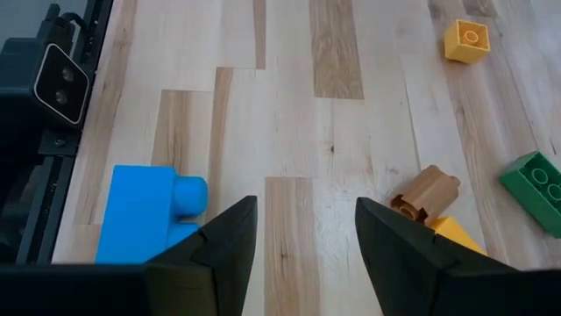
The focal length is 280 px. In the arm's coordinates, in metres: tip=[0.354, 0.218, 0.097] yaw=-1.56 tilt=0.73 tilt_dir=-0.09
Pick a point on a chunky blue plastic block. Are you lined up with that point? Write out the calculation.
Chunky blue plastic block: at (156, 197)
Where the gripper would land if it went straight down: (280, 236)
Error right in the picture ≈ -0.082 m
Error up in the picture ≈ 0.020 m
Picture right, in the arm's axes = (cos(yaw), sin(yaw)) = (cos(-1.56), sin(-1.56)) = (0.011, -1.000)
Picture up, in the arm's axes = (-sin(yaw), cos(yaw)) = (1.000, 0.011)
Move = error right × picture right + error up × picture up = -0.082 × (0.011, -1.000) + 0.020 × (1.000, 0.011) = (0.019, 0.082) m
New position = tip + move = (0.354, 0.218) + (0.019, 0.082) = (0.373, 0.300) m
Distance to move = √(0.019² + 0.082²) = 0.084 m
Lined up (within 0.02 m)? 0.084 ≥ 0.02, so no
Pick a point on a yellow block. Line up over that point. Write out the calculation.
Yellow block: at (466, 36)
Where the gripper would land if it went straight down: (280, 236)
Error right in the picture ≈ 0.174 m
Error up in the picture ≈ 0.184 m
Picture right, in the arm's axes = (cos(yaw), sin(yaw)) = (cos(-1.56), sin(-1.56)) = (0.011, -1.000)
Picture up, in the arm's axes = (-sin(yaw), cos(yaw)) = (1.000, 0.011)
Move = error right × picture right + error up × picture up = 0.174 × (0.011, -1.000) + 0.184 × (1.000, 0.011) = (0.186, -0.172) m
New position = tip + move = (0.354, 0.218) + (0.186, -0.172) = (0.540, 0.046) m
Distance to move = √(0.186² + (-0.172)²) = 0.253 m
Lined up to begin with (within 0.02 m)? 0.253 ≥ 0.02, so no
